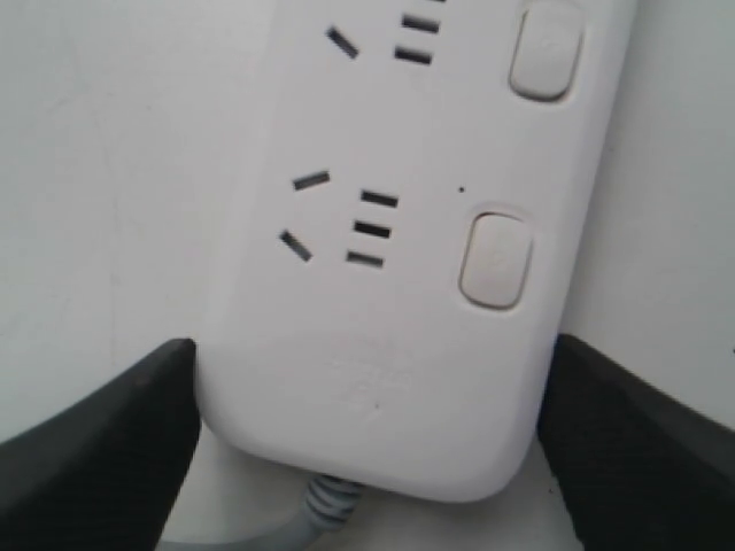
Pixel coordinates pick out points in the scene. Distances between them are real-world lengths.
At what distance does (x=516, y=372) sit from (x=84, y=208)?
0.377 ft

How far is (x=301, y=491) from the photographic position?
13.9 centimetres

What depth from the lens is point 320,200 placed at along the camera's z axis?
0.109 metres

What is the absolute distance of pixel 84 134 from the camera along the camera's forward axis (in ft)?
0.489

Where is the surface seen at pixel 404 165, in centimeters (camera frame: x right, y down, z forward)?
(0.8, -1.6, 11.0)

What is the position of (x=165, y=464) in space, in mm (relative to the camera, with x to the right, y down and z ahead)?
(-36, 39, 103)

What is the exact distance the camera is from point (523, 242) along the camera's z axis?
109 mm

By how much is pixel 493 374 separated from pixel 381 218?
3.7 centimetres

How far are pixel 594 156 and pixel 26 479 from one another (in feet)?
0.346

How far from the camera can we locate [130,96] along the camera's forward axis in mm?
149

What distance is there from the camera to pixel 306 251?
0.364ft

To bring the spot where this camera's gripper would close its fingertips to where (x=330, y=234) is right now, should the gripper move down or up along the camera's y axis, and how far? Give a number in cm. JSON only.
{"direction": "up", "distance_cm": 3.5}

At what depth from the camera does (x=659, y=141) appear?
0.143 meters

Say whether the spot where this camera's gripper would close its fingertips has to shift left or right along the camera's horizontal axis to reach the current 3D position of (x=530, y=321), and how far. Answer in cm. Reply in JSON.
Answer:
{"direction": "right", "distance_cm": 3.0}

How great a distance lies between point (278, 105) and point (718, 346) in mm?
121

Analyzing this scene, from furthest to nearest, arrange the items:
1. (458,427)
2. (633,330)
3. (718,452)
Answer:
(633,330)
(458,427)
(718,452)

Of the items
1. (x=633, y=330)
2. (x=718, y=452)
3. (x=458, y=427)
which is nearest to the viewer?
(x=718, y=452)

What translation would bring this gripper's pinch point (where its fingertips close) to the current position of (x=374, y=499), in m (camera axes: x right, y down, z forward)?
(0.001, 0.030, 0.022)

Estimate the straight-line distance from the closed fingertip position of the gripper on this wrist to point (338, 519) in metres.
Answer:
0.026

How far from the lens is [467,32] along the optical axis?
0.362 ft

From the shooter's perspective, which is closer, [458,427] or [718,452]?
[718,452]

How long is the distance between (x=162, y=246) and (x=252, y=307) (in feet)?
0.167

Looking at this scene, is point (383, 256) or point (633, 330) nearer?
point (383, 256)

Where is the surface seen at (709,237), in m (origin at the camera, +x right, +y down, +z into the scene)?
(0.086, -0.003, 0.142)

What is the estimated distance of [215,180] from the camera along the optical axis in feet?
0.484

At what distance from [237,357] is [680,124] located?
12.1 centimetres

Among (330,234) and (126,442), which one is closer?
(126,442)
